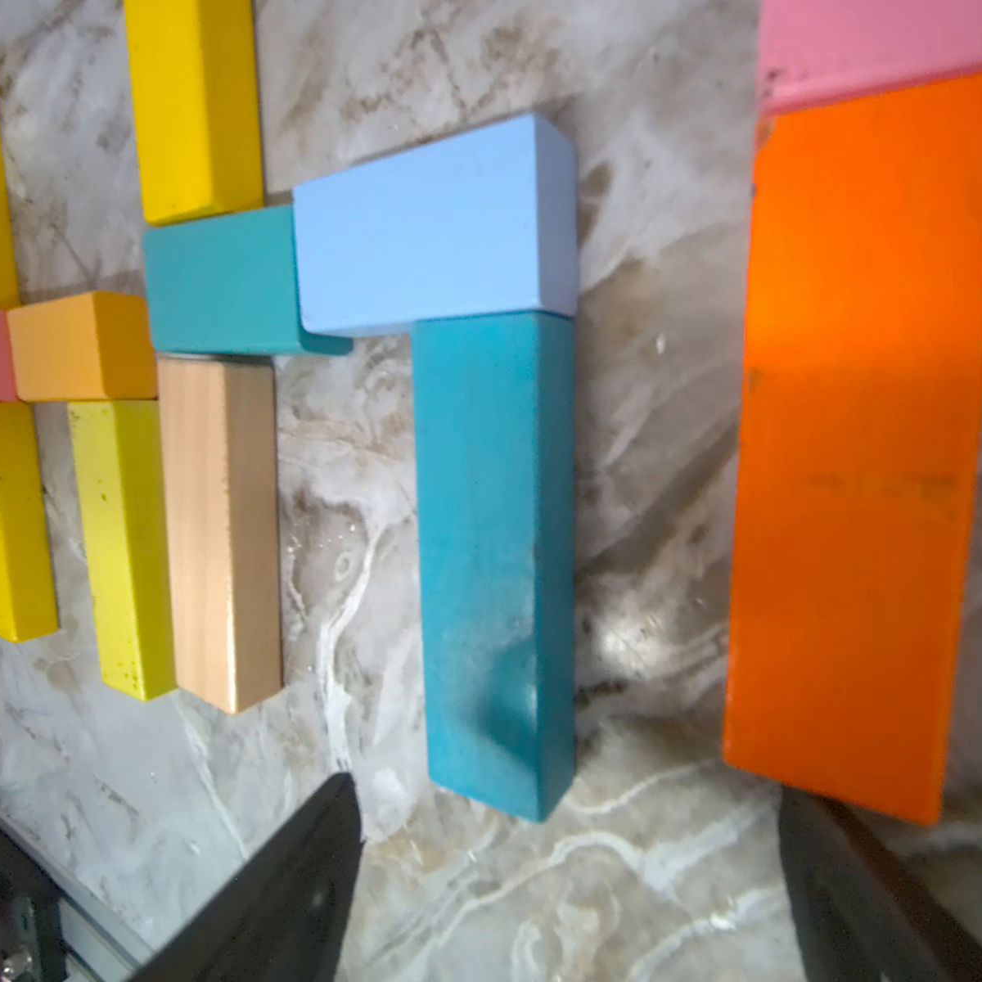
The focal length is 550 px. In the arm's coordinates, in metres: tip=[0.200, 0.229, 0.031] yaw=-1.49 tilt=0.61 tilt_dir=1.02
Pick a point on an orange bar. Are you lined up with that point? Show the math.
Orange bar: at (862, 425)
Going straight down, the gripper lands at: (621, 746)
Offset right in the picture ≈ 0.040 m
Offset up in the picture ≈ 0.061 m
Picture right, in the arm's axes = (cos(yaw), sin(yaw)) = (cos(-1.49), sin(-1.49)) = (0.081, -0.997)
Picture up, in the arm's axes = (-sin(yaw), cos(yaw)) = (0.997, 0.081)
Move = offset right × picture right + offset up × picture up = 0.040 × (0.081, -0.997) + 0.061 × (0.997, 0.081) = (0.064, -0.035) m
New position = tip + move = (0.200, 0.229) + (0.064, -0.035) = (0.264, 0.194) m
Distance to move = √(0.064² + (-0.035)²) = 0.073 m
Lined up (within 0.02 m)? 0.073 ≥ 0.02, so no
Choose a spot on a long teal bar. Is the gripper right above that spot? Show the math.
Long teal bar: at (497, 552)
Going straight down, the gripper lands at: (621, 746)
Offset right in the picture ≈ -0.019 m
Offset up in the picture ≈ 0.039 m
Picture right, in the arm's axes = (cos(yaw), sin(yaw)) = (cos(-1.49), sin(-1.49)) = (0.081, -0.997)
Picture up, in the arm's axes = (-sin(yaw), cos(yaw)) = (0.997, 0.081)
Move = offset right × picture right + offset up × picture up = -0.019 × (0.081, -0.997) + 0.039 × (0.997, 0.081) = (0.037, 0.022) m
New position = tip + move = (0.200, 0.229) + (0.037, 0.022) = (0.237, 0.251) m
Distance to move = √(0.037² + 0.022²) = 0.043 m
Lined up (within 0.02 m)? 0.043 ≥ 0.02, so no
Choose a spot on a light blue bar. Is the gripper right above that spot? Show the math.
Light blue bar: at (437, 221)
Going straight down, the gripper lands at: (621, 746)
Offset right in the picture ≈ -0.030 m
Offset up in the picture ≈ 0.094 m
Picture right, in the arm's axes = (cos(yaw), sin(yaw)) = (cos(-1.49), sin(-1.49)) = (0.081, -0.997)
Picture up, in the arm's axes = (-sin(yaw), cos(yaw)) = (0.997, 0.081)
Move = offset right × picture right + offset up × picture up = -0.030 × (0.081, -0.997) + 0.094 × (0.997, 0.081) = (0.091, 0.038) m
New position = tip + move = (0.200, 0.229) + (0.091, 0.038) = (0.291, 0.267) m
Distance to move = √(0.091² + 0.038²) = 0.099 m
Lined up (within 0.02 m)? 0.099 ≥ 0.02, so no
